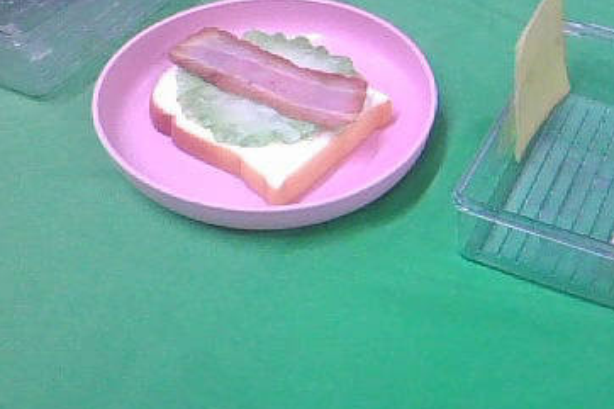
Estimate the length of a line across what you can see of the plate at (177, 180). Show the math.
Physical span ≈ 20.1 cm
Edges: (92, 112), (435, 112)
Span in the image = 435 - 92 = 343 px
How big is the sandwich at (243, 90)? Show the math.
Physical span ≈ 13.0 cm
Edges: (174, 47), (348, 156)
Span in the image = √((348 - 174)² + (156 - 47)²) = 205 px
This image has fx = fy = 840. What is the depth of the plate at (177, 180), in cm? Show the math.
Depth = focal length × physical span / span in the image = 840 × 20.1 / 343 = 49.2 cm
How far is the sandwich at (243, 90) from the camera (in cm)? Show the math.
Depth = focal length × physical span / span in the image = 840 × 13.0 / 205 = 53.3 cm
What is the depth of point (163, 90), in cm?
52.0
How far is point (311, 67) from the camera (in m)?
0.536
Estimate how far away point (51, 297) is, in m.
0.444
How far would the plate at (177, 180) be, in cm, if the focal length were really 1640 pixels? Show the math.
Depth = focal length × physical span / span in the image = 1640 × 20.1 / 343 = 96.1 cm
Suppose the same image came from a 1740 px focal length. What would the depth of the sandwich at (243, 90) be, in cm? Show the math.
Depth = focal length × physical span / span in the image = 1740 × 13.0 / 205 = 110.3 cm
